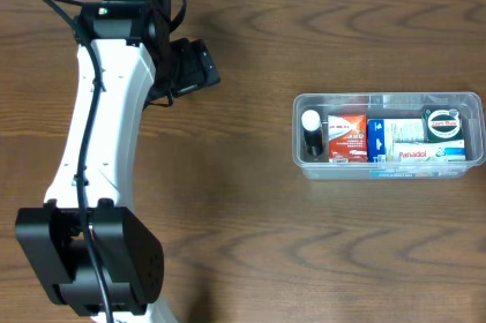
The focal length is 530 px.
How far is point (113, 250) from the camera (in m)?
0.448
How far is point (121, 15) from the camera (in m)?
0.536
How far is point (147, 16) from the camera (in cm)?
54.1
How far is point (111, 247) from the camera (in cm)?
44.5
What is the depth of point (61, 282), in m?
0.472
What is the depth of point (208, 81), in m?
0.741
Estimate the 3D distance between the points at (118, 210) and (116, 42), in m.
0.182
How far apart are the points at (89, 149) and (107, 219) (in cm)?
7.4
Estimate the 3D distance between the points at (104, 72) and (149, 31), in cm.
7.1
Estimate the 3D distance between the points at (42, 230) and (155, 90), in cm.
31.5
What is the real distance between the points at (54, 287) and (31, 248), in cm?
5.4
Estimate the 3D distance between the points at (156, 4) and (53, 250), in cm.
30.2
